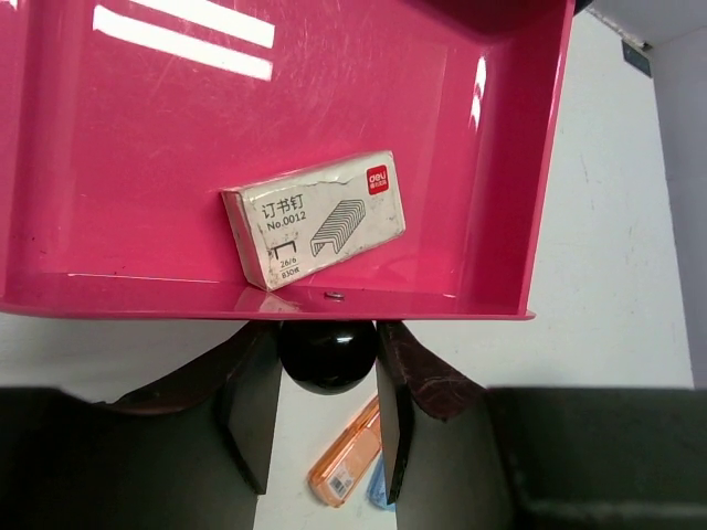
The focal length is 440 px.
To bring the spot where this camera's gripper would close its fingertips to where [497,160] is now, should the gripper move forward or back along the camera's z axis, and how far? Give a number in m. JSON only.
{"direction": "forward", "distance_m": 0.033}

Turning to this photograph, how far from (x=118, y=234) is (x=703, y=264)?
837 mm

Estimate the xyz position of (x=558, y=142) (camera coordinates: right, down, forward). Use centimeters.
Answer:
(24.0, -14.2, 48.4)

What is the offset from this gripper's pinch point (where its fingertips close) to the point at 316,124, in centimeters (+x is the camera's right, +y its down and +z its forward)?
(-0.5, -6.8, 0.4)

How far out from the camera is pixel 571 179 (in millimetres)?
493

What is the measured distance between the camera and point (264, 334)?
0.12 m

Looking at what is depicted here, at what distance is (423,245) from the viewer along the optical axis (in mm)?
180

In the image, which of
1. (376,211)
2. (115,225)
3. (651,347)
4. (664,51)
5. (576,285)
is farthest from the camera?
(664,51)

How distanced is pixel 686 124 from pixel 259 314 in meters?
0.86

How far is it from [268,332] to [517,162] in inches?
4.85

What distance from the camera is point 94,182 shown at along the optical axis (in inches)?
4.91

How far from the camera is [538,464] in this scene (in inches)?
1.21

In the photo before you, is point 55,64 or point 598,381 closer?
point 55,64

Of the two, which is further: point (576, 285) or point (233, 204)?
point (576, 285)

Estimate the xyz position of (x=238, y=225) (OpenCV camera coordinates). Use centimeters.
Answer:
(-3.4, -1.4, 13.8)

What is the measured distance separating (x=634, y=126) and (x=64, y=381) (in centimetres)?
74.7

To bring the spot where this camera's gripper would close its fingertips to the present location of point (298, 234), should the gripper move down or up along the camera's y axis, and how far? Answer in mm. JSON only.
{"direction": "up", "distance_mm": 28}

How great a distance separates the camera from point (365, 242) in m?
0.16

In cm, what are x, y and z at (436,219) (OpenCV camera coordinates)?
(3.8, -2.1, 18.1)

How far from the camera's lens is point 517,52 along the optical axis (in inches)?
7.08

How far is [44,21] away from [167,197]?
5.4 cm

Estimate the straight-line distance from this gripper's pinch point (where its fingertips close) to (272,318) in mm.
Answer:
38

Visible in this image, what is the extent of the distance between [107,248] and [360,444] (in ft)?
0.66

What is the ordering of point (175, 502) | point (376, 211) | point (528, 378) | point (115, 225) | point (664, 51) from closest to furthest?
point (175, 502), point (115, 225), point (376, 211), point (528, 378), point (664, 51)

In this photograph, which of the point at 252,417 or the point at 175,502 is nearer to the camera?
the point at 175,502

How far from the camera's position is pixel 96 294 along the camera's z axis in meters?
0.11

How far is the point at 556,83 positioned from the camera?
167 millimetres
